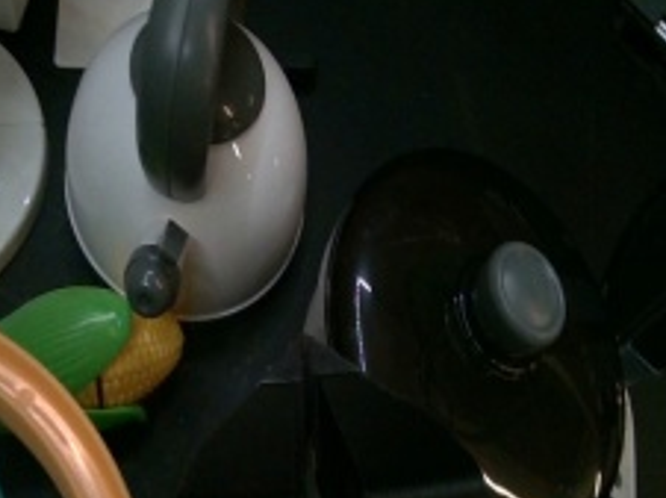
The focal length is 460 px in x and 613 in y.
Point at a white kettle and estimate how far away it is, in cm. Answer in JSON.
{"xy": [184, 163], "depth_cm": 15.7}
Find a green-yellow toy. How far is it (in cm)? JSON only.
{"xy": [95, 349], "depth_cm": 17.2}
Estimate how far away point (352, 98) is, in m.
0.30
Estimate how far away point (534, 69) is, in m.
0.36
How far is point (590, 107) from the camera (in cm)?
36.3
